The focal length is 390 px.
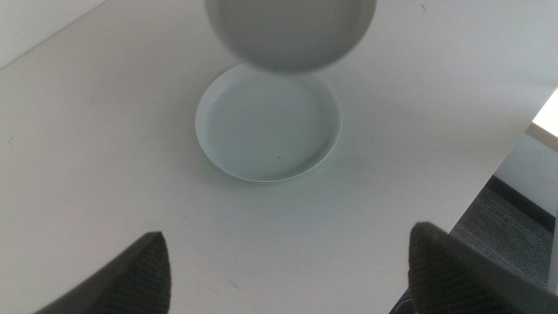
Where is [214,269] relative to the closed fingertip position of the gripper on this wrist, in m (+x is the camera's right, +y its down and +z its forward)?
(-0.074, 0.093, 0.318)

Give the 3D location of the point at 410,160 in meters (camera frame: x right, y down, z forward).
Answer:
(0.164, 0.004, 0.494)

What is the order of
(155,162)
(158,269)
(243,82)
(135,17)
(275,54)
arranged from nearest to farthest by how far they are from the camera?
(158,269) < (275,54) < (155,162) < (243,82) < (135,17)

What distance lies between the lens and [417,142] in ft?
1.659

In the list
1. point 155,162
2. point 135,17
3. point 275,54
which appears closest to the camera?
point 275,54

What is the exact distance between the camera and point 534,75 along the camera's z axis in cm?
55.0

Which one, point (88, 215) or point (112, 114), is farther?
point (112, 114)

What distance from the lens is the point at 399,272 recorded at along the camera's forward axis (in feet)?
1.414

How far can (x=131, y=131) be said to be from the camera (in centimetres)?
53.2

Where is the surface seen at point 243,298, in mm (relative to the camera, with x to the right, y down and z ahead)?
(-37, 151, 422)

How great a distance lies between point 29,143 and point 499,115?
619 millimetres

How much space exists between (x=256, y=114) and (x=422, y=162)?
0.729 feet

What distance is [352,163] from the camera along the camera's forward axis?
495 millimetres

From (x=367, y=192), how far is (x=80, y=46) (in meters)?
0.486

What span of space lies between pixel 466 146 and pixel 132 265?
48.9cm

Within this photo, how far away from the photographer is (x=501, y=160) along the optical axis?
48.9 cm

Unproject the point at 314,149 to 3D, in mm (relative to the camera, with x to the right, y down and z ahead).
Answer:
(45, -10, 500)

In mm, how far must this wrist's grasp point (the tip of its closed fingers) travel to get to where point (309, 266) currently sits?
331

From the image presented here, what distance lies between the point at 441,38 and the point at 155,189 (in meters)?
0.462

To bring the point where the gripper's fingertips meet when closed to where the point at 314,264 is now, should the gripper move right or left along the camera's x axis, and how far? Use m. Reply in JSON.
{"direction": "right", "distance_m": 0.035}

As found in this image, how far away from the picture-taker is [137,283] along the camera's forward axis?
9.6 centimetres

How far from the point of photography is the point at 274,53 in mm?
448

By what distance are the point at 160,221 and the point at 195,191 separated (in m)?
0.053

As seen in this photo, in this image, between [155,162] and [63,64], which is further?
[63,64]

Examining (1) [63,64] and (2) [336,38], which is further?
(1) [63,64]

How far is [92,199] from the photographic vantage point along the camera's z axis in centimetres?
48.2

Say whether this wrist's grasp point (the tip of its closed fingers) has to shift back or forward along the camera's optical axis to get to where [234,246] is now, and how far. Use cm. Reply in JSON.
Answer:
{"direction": "forward", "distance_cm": 33.0}
